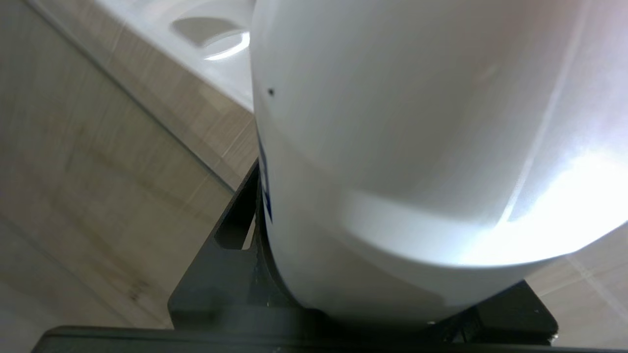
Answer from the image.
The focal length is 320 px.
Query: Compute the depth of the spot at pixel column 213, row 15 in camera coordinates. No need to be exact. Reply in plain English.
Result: It's about 23 cm away.
